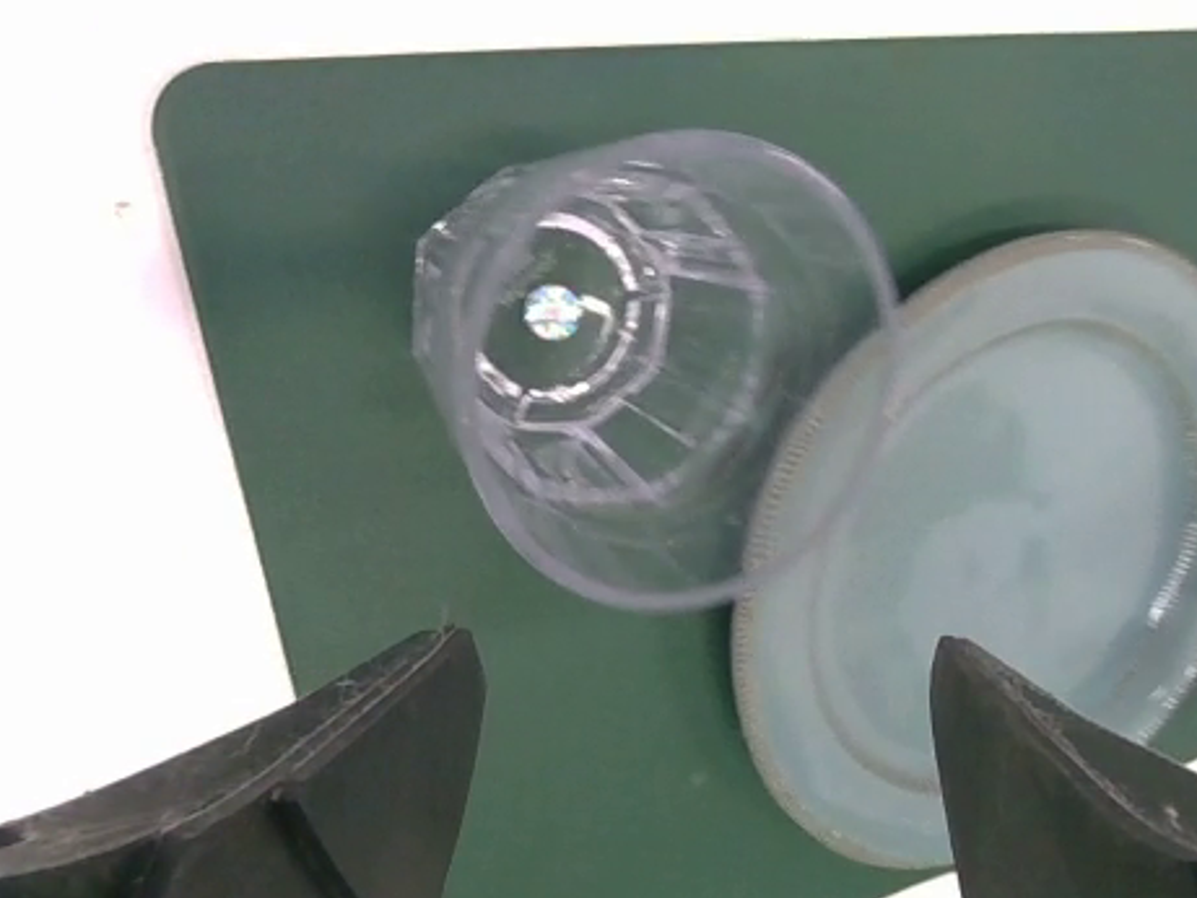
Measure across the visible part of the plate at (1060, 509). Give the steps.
True size ≈ 22.0 cm
Edges: (847, 856), (1182, 258)
Size in the image = sqrt((1182 - 847)^2 + (856 - 258)^2) = 685 px
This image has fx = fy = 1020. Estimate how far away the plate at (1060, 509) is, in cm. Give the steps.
Depth = focal length * true size / size in the image = 1020 * 22.0 / 685 = 32.8 cm
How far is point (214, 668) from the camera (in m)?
0.241
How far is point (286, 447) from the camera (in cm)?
23.0
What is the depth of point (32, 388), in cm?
20.4
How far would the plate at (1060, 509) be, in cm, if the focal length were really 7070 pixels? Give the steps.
Depth = focal length * true size / size in the image = 7070 * 22.0 / 685 = 227.1 cm
